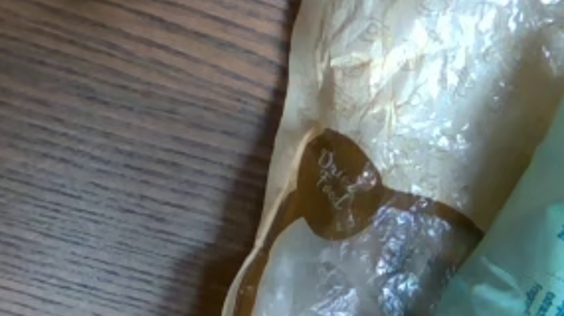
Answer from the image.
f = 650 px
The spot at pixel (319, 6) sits 14.3 centimetres from the camera.
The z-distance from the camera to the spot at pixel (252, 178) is 16.0 centimetres.
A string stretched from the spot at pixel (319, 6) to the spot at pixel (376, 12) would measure 2.4 centimetres.
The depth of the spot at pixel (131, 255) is 16.7 centimetres.
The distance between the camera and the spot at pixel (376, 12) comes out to 12.3 centimetres.
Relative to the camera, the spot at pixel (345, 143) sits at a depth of 13.2 centimetres.
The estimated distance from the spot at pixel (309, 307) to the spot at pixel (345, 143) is 4.1 centimetres.
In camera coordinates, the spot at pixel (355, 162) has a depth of 13.2 centimetres.
